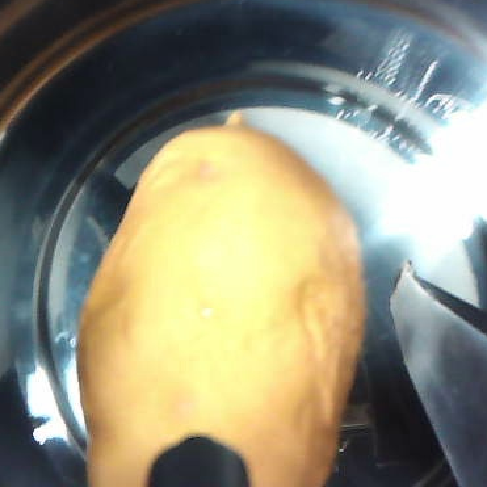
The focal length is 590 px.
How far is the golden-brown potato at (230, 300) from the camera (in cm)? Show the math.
Real size ≈ 5.8 cm
Edge pixels: (85, 300), (365, 300)
Size in the image = 365 - 85 = 280 px
Distance from the camera = focal length * real size / size in the image = 590 * 5.8 / 280 = 12.2 cm
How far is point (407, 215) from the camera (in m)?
0.177
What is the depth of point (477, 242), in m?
0.172
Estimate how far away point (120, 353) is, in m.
0.110
